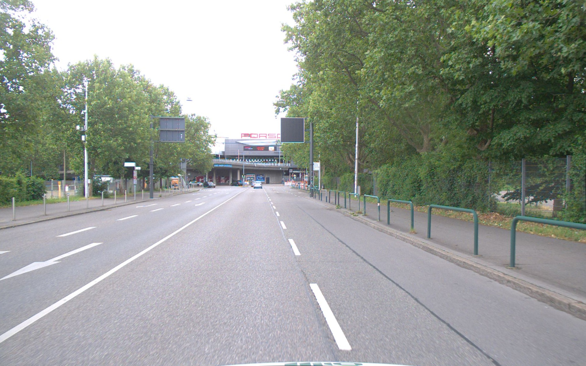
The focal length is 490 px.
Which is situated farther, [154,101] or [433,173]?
[154,101]

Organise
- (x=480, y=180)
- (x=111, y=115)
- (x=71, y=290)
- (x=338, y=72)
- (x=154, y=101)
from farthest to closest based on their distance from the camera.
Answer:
(x=154, y=101) → (x=111, y=115) → (x=338, y=72) → (x=480, y=180) → (x=71, y=290)

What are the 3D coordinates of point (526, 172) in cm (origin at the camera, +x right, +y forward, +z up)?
(805, 1735, 25)

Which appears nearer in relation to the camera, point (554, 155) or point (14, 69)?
point (554, 155)

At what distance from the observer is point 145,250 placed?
11.2 metres

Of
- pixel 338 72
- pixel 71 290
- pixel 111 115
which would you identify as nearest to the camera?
pixel 71 290

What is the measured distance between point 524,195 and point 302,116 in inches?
1390

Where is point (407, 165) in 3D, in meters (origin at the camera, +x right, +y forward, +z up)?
(6.79, 30.44, 0.88)

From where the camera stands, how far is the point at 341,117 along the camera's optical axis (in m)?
45.2

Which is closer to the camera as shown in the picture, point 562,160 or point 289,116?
point 562,160

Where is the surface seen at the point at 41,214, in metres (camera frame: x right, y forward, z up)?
(-12.44, 23.91, -1.59)

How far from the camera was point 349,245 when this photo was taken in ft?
40.5

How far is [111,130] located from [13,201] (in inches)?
601

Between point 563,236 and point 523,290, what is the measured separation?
653cm

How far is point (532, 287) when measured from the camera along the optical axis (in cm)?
721

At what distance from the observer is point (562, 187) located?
602 inches

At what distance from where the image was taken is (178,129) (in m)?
48.9

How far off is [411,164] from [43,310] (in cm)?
2556

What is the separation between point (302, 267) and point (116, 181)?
49.0 meters

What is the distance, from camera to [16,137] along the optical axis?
26.7m

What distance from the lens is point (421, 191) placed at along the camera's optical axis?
2789 centimetres

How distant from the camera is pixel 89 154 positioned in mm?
41298

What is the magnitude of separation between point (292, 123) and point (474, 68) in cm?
3256
